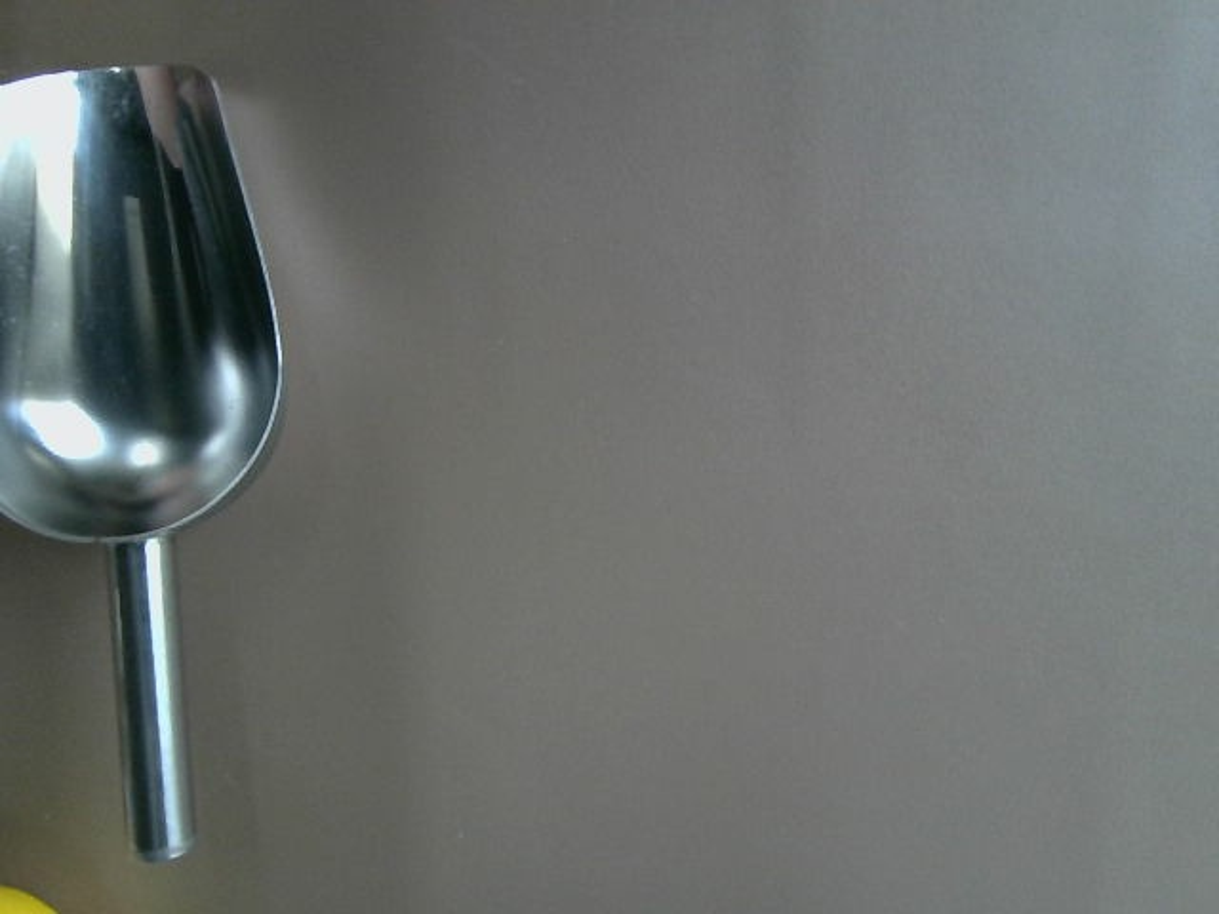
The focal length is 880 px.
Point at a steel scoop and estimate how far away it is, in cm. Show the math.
Position in the image: (138, 315)
Edge pixels: (140, 67), (140, 854)
Size in pixels = 854 - 67 = 787 px
Physical size ≈ 23.6 cm
Distance from the camera = focal length × physical size / size in pixels = 880 × 23.6 / 787 = 26.4 cm
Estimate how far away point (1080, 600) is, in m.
0.32
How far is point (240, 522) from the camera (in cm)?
30.1
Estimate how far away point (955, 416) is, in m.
0.30
